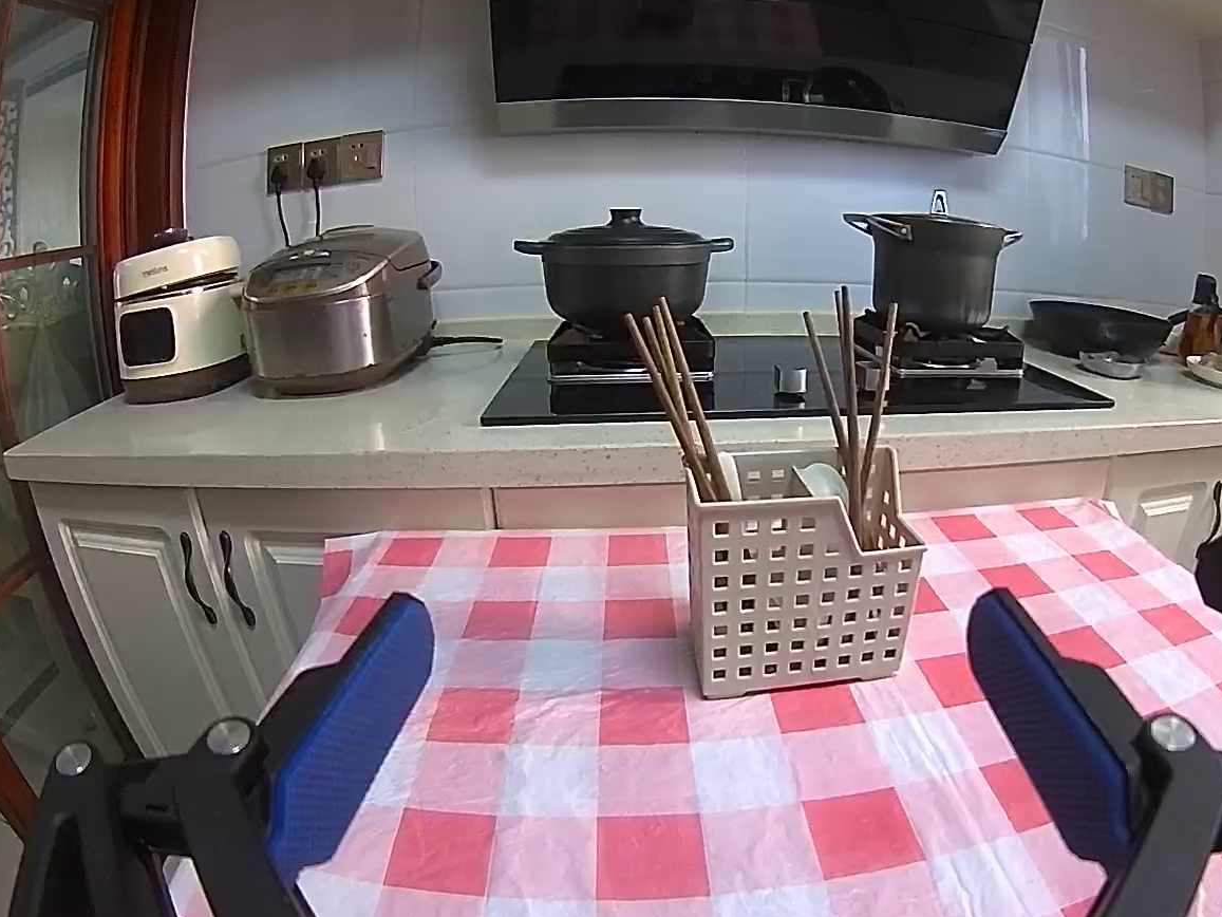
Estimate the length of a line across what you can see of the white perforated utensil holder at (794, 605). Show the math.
True span ~ 16.0 cm
Edge pixels: (801, 452), (811, 684)
Apparent span = sqrt((811 - 801)**2 + (684 - 452)**2) = 232 px
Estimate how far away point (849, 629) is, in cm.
40.0
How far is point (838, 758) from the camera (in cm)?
34.9
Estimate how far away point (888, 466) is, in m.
0.446
